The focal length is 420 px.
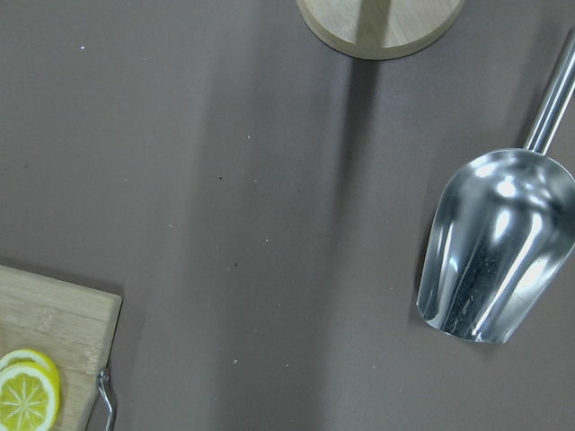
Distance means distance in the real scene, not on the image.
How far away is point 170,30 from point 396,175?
0.797 ft

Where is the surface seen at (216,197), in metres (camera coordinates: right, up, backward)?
(-0.062, 0.014, -0.360)

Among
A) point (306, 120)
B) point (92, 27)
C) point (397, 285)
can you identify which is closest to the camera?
point (397, 285)

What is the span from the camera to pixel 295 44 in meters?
0.367

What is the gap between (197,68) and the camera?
0.374 meters

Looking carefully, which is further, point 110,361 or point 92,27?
point 92,27

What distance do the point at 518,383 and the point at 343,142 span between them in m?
0.235

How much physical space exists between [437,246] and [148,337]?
0.812 feet

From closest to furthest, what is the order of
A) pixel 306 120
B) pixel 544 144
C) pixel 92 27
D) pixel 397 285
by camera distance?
pixel 544 144 < pixel 397 285 < pixel 306 120 < pixel 92 27

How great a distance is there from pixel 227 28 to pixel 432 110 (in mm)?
195

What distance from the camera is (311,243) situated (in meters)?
0.348

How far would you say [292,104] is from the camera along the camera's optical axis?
0.361 meters

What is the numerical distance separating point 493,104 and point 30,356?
1.421ft

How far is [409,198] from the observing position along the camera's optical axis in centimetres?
34.3

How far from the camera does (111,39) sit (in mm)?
386

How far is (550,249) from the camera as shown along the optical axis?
0.295m

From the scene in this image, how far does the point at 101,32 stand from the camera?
0.388 meters

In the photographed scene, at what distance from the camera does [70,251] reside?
369 millimetres

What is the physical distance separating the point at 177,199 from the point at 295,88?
5.57 inches

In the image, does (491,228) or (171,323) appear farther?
(171,323)

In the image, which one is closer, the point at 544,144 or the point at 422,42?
the point at 544,144

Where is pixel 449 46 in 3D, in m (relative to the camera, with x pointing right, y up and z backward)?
(0.137, 0.143, -0.353)

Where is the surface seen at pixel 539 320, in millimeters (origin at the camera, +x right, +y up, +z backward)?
(196, -83, -323)
